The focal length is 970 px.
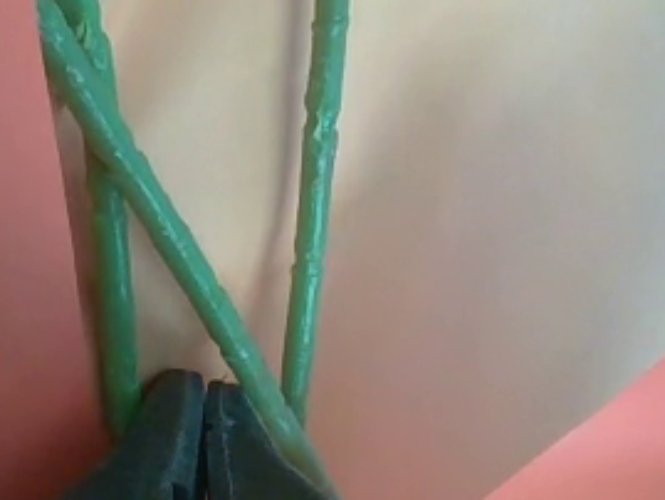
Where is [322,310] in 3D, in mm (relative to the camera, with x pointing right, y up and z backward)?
(-2, -11, -174)

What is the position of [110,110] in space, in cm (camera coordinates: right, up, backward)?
(-2.9, 1.8, -12.2)

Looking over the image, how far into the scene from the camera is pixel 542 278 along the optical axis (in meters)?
0.238

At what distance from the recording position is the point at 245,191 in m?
0.154

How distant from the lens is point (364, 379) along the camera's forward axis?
0.619 ft

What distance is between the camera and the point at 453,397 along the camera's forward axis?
0.217m

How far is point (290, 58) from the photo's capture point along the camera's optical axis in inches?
6.05

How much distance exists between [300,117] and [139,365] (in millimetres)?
49

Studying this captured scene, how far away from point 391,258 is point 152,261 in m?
0.059

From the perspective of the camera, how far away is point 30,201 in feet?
0.383

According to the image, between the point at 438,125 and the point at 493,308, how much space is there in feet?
0.170

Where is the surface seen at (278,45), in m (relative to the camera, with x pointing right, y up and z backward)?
(-0.009, 0.031, -0.151)

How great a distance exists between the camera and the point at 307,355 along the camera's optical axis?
167 millimetres

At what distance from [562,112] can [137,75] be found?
120 millimetres

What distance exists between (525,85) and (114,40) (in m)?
0.106

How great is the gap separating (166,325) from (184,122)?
31 millimetres

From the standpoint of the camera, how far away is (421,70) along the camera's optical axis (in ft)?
0.586

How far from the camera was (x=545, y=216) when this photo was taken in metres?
0.231
